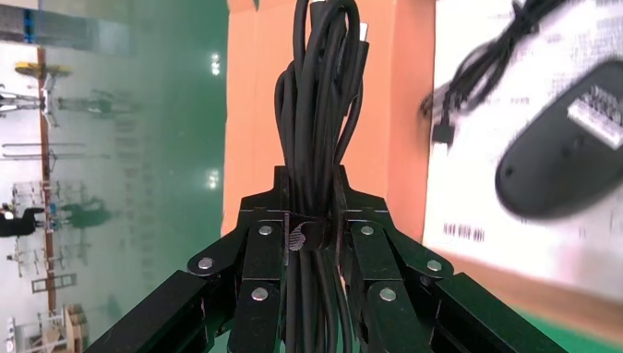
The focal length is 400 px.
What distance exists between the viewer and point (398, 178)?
33.0 centimetres

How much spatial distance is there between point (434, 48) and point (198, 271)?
28.6 centimetres

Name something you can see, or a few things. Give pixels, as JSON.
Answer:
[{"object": "data cable", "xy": [319, 121]}]

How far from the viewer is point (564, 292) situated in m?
0.27

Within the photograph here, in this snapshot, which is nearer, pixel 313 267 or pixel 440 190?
pixel 313 267

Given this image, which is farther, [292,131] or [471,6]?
[471,6]

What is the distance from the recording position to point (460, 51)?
0.31m

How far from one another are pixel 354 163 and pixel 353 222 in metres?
0.23

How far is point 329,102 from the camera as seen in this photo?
148 mm

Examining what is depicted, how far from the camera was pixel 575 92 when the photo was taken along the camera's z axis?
238mm

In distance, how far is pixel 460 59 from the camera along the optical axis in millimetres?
309

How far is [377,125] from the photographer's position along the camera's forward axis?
32.9 cm

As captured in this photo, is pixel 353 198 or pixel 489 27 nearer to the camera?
pixel 353 198

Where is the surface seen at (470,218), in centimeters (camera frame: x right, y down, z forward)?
(11.9, 3.2, 31.0)

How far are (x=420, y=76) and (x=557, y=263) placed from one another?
16.4 cm

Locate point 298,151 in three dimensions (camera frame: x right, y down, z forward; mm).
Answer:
(-5, -10, 150)

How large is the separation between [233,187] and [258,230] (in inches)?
13.91

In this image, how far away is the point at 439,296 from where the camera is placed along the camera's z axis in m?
0.10
